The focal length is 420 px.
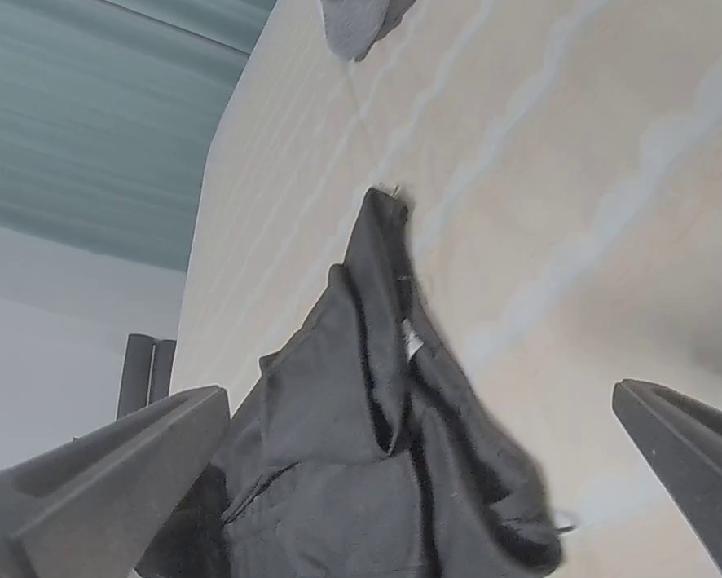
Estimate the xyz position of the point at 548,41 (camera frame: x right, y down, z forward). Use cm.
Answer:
(8.6, -11.0, 15.9)

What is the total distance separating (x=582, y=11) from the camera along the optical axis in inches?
5.59

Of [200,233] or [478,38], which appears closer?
[478,38]

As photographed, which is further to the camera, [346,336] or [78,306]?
[78,306]

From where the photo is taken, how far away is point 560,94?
15.3cm

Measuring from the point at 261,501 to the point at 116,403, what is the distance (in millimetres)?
2372

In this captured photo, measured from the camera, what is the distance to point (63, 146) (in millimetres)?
1768

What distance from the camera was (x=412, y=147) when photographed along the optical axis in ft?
0.820

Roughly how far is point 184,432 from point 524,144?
0.540 ft

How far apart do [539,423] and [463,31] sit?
0.711 ft

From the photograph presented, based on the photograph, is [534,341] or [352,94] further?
[352,94]

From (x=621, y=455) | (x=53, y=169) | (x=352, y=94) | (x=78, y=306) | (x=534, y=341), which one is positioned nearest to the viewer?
(x=621, y=455)

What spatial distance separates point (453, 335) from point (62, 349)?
2.681m

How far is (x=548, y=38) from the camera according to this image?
0.159 m

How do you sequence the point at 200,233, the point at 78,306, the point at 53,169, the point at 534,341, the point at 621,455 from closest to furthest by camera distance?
the point at 621,455
the point at 534,341
the point at 200,233
the point at 53,169
the point at 78,306

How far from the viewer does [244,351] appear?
502mm

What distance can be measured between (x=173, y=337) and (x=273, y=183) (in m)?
2.251

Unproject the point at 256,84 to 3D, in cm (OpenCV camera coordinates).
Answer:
(-26.8, -48.5, 94.3)

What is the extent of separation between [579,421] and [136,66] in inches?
76.03

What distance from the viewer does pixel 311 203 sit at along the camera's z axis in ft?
1.282

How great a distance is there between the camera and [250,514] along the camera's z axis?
0.369 m

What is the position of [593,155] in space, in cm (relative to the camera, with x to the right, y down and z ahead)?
(8.7, -4.7, 13.7)

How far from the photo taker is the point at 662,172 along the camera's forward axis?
0.113 m
